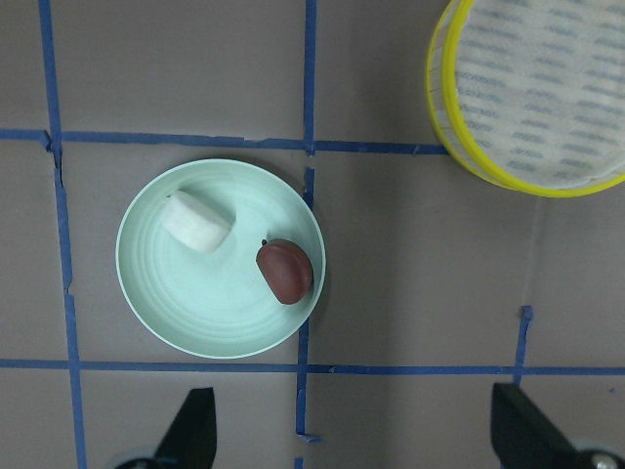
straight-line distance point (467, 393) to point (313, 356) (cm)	18.1
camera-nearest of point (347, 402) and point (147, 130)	point (147, 130)
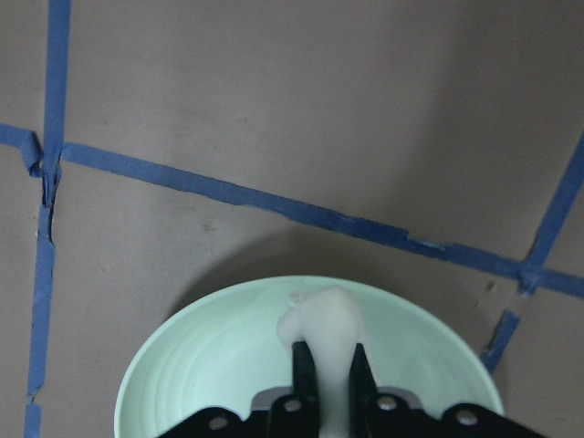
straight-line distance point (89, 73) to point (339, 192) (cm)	12.7
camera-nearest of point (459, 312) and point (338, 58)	point (338, 58)
